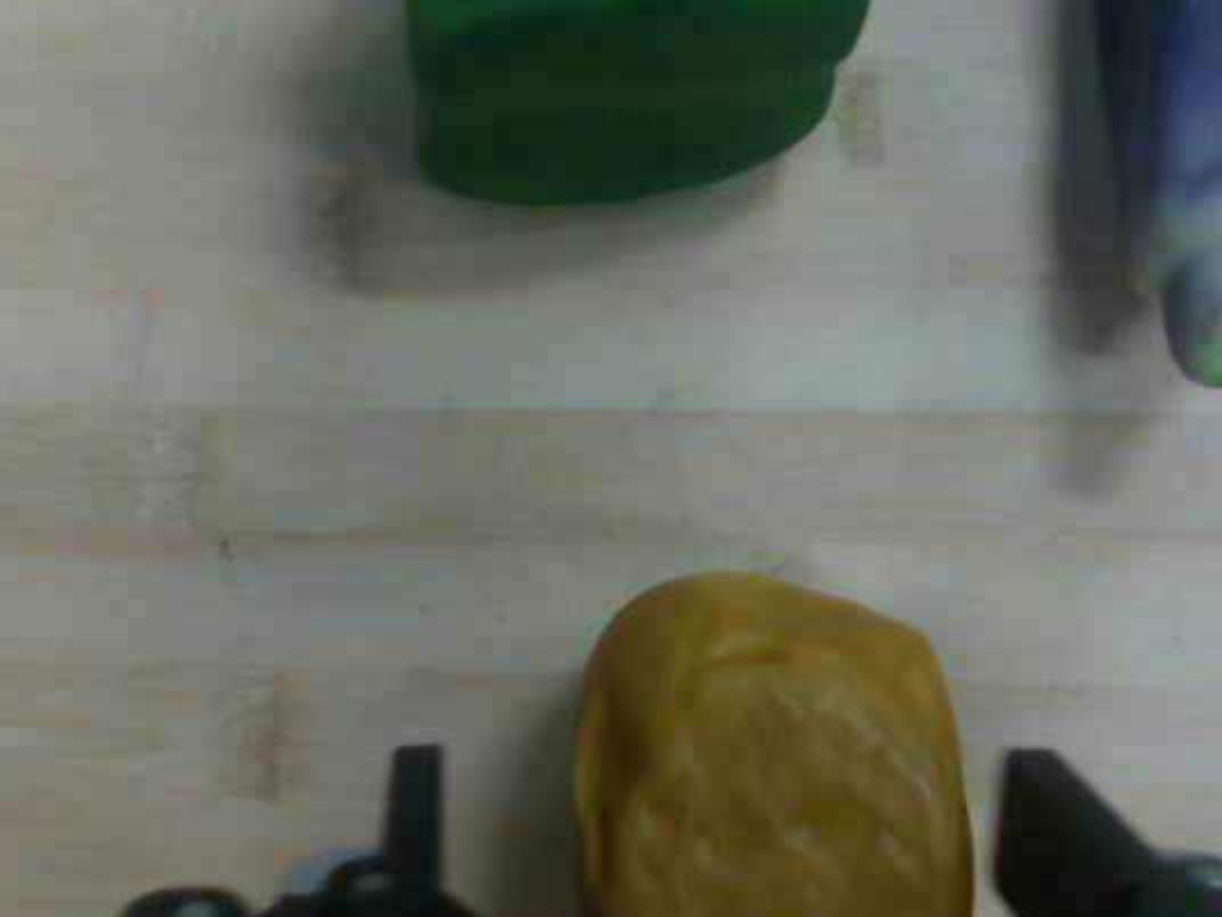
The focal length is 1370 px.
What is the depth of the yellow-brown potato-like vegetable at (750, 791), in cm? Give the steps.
Actual size ≈ 5.2 cm
Endpoints: (573, 794), (963, 788)
Size in the image = √((963 − 573)² + (794 − 788)²) = 390 px
Depth = focal length × actual size ÷ size in the image = 1370 × 5.2 ÷ 390 = 18.3 cm
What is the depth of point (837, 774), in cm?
18.1
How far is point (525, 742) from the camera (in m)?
0.236
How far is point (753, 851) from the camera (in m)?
0.179
